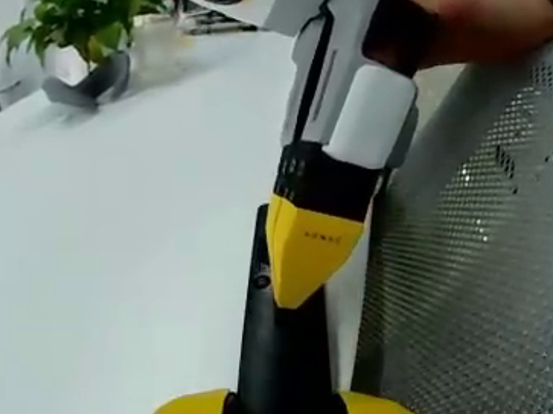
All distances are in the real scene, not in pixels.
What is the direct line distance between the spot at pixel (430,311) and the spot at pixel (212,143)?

260 mm.

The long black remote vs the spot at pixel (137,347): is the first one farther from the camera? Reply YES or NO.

NO.

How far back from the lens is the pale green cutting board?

No pale green cutting board visible.

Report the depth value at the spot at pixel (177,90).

515 mm.

